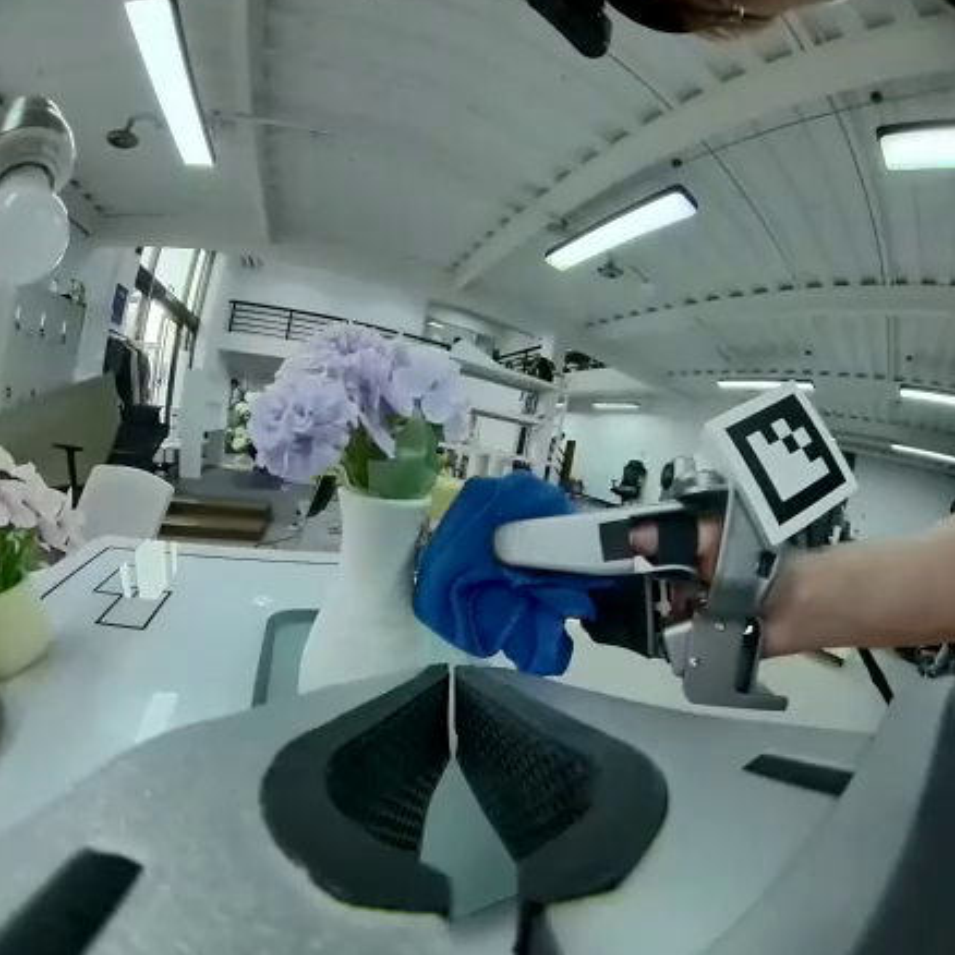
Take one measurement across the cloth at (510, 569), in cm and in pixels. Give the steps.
Real size ≈ 10.5 cm
Edge pixels: (435, 530), (594, 612)
Size in pixels = √((594 − 435)² + (612 − 530)²) = 179 px
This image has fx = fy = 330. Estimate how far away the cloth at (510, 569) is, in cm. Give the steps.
Distance = focal length × real size / size in pixels = 330 × 10.5 / 179 = 19.4 cm
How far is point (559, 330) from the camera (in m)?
3.643
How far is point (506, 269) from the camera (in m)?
2.769
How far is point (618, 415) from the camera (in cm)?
507.3
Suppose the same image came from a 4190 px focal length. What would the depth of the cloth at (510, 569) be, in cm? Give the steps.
Distance = focal length × real size / size in pixels = 4190 × 10.5 / 179 = 245.8 cm
